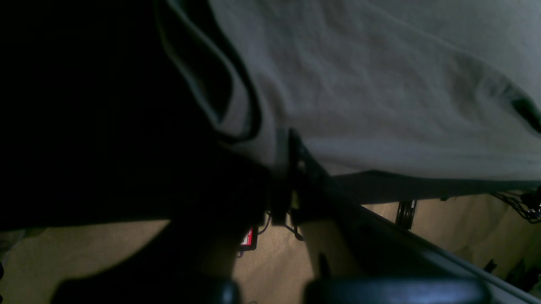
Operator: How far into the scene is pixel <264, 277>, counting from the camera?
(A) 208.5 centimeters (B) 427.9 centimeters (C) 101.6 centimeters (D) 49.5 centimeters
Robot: (C)
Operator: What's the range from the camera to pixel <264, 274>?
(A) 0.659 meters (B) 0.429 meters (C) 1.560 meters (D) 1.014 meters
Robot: (D)
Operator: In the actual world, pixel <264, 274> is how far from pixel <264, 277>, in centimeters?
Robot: 1.7 centimeters.
